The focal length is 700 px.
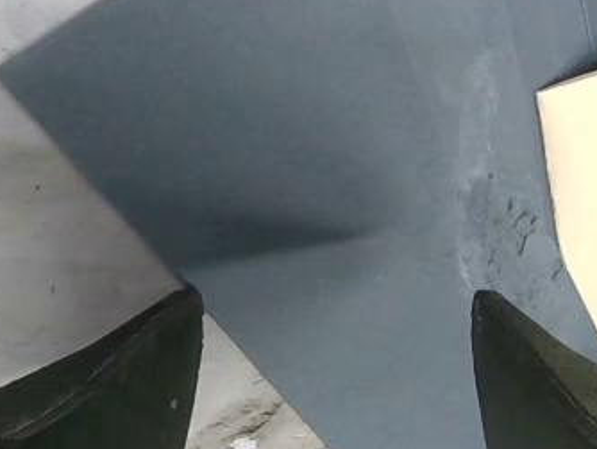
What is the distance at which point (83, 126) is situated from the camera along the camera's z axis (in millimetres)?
127

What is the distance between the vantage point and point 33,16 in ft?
0.380

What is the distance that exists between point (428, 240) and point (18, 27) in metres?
0.101

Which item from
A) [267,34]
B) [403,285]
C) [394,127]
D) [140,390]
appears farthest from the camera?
[403,285]

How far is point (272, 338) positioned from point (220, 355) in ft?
0.041

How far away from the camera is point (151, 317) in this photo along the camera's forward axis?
0.418 feet

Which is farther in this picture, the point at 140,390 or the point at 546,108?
the point at 546,108

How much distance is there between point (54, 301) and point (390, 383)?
0.094 meters

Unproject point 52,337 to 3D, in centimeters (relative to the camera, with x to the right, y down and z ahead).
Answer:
(-4.9, 2.3, 14.7)

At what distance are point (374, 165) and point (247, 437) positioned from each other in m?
0.079

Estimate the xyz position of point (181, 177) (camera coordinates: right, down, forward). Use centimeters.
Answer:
(-2.3, -0.9, 13.9)

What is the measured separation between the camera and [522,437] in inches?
3.81

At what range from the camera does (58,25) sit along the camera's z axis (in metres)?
0.118

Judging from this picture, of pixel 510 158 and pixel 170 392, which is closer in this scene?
pixel 170 392

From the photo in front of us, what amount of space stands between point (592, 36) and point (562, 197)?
0.043m

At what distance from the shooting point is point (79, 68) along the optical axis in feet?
0.402

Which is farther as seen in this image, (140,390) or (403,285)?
(403,285)

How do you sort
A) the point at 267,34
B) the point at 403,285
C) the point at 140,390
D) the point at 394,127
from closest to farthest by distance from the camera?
the point at 140,390
the point at 267,34
the point at 394,127
the point at 403,285

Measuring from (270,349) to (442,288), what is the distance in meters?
0.048

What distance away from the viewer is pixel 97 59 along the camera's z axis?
123 mm

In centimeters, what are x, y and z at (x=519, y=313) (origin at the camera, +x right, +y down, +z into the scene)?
(4.0, 1.6, 12.4)

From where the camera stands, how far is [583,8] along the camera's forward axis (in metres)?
0.155

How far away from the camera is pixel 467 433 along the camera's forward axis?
0.720 ft
